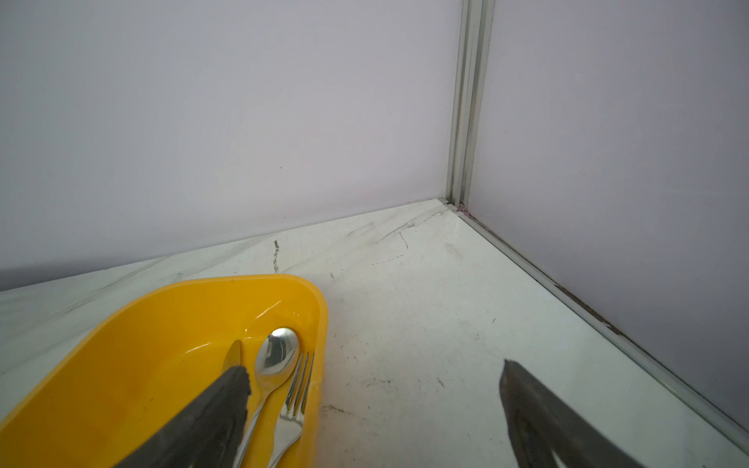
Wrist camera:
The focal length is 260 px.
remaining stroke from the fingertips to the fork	4.3 cm
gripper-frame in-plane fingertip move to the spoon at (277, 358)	7.1 cm left, 9.3 cm down
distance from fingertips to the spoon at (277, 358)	14.3 cm
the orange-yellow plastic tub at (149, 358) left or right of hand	left
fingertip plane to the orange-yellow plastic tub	7.8 cm
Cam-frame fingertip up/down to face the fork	down
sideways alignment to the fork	5.3 cm left
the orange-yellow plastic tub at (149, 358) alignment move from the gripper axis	16.8 cm left, 8.8 cm down
